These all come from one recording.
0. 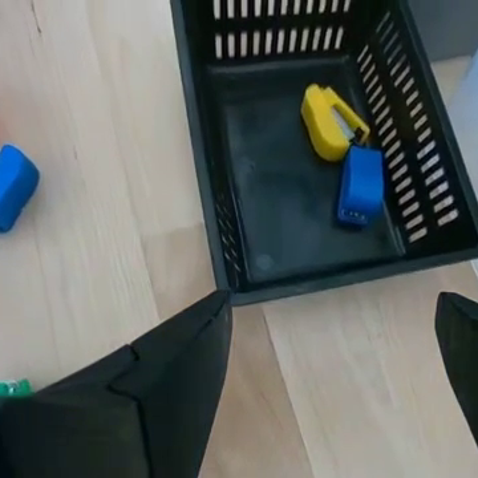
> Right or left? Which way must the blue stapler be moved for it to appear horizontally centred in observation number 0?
right
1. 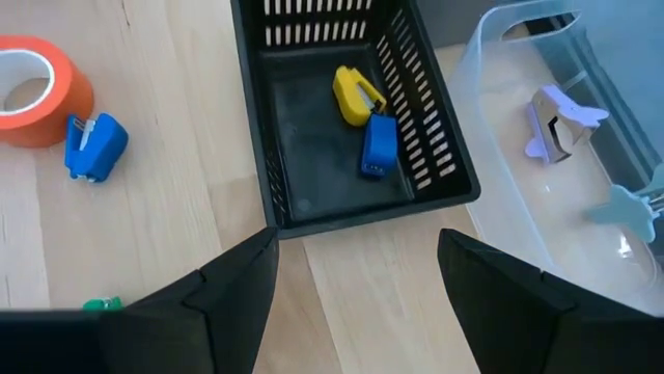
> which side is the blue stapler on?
left
